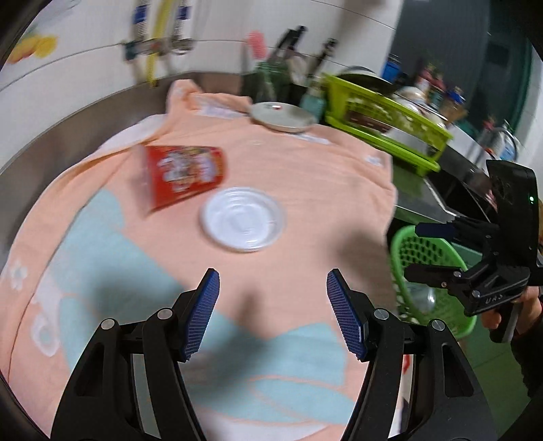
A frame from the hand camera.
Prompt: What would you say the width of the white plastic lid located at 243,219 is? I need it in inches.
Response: About 3.7in.

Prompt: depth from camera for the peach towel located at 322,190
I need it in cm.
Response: Close to 33.3cm.

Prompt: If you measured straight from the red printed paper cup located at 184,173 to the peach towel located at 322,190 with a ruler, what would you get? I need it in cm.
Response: approx 21.4cm

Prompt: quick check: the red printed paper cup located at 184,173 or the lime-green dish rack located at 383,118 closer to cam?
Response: The red printed paper cup is the nearer one.

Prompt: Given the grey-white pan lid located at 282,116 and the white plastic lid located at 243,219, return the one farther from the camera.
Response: The grey-white pan lid is farther.

